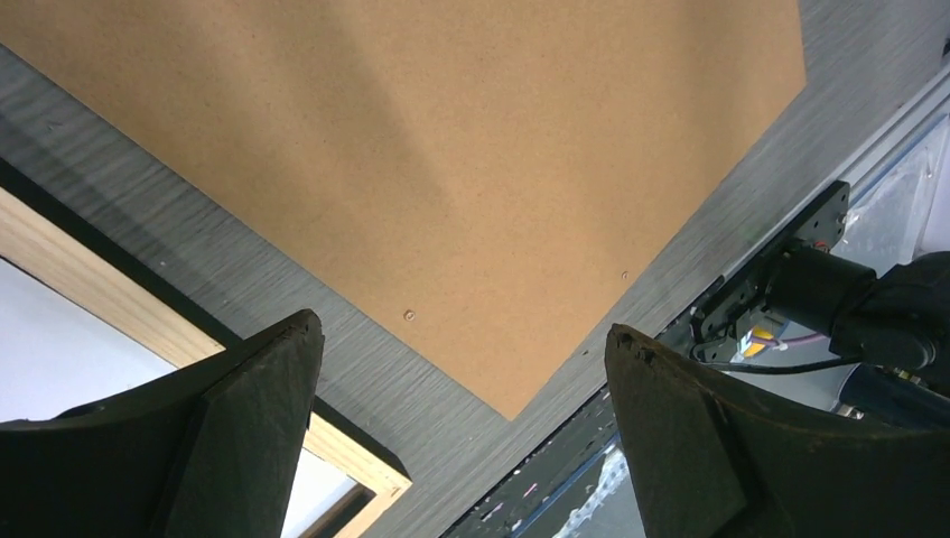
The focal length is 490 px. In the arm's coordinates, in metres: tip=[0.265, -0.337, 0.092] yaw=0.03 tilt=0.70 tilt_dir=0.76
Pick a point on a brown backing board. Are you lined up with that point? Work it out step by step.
Brown backing board: pixel (473, 150)
Spot straight below the gripper: (371, 249)
Gap right in the picture ≈ 0.050 m
Gap up in the picture ≈ 0.038 m
Picture right, in the arm's axes = (cos(yaw), sin(yaw)) = (cos(0.03), sin(0.03)) = (1.000, 0.030)
Picture up, in the arm's axes = (-sin(yaw), cos(yaw)) = (-0.030, 1.000)
Move = gap right · picture right + gap up · picture up = 0.050 · (1.000, 0.030) + 0.038 · (-0.030, 1.000) = (0.049, 0.040) m
Target = tip + move = (0.265, -0.337) + (0.049, 0.040) = (0.314, -0.297) m
Distance to move = √(0.049² + 0.040²) = 0.063 m
Lined up (within 0.02 m)? 0.063 ≥ 0.02, so no
